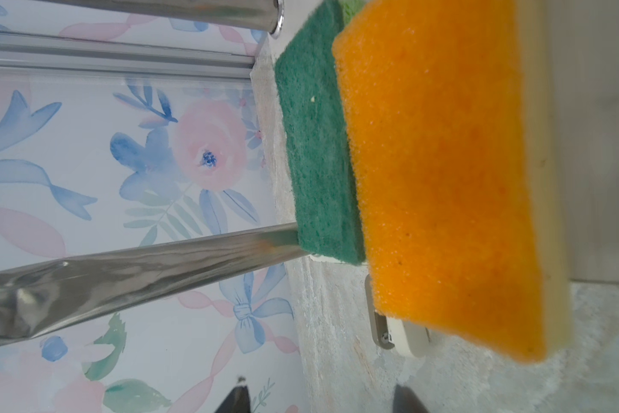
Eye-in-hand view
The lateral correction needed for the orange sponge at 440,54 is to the right.
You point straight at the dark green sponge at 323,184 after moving 3 mm right and 41 mm up.
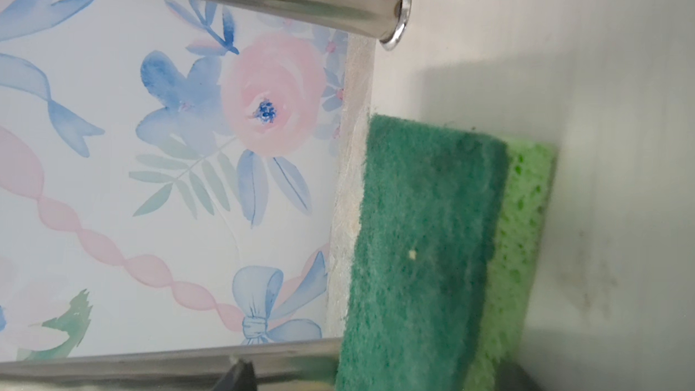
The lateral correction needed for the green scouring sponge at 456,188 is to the right.
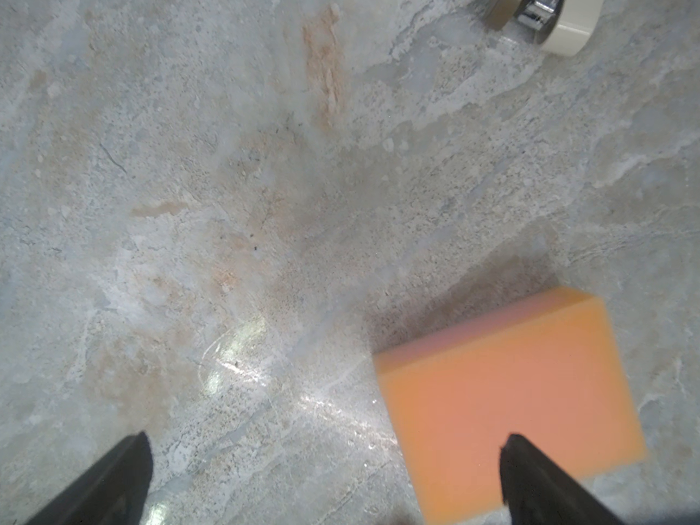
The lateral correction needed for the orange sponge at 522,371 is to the right.
